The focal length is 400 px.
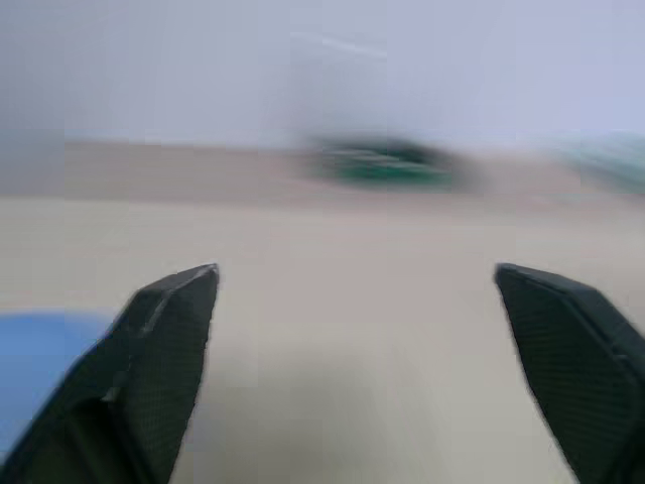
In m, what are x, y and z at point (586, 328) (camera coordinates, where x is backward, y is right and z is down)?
(-0.066, 0.044, 0.014)

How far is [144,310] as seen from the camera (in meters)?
0.07

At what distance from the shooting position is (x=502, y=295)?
0.10 m

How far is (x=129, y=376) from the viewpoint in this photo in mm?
59

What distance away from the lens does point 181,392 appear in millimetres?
74

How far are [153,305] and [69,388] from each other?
0.058 ft

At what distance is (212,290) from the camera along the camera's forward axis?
98mm

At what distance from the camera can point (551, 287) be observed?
7.6 cm

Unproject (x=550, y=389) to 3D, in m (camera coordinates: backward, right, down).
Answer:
(-0.076, 0.044, 0.028)

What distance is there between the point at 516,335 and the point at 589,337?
26 mm

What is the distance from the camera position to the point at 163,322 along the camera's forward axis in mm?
69

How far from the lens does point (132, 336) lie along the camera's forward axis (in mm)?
64

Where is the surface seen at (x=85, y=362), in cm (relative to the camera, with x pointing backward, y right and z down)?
(-6.1, -3.6, 1.8)

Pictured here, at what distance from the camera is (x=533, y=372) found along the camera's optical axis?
83 millimetres
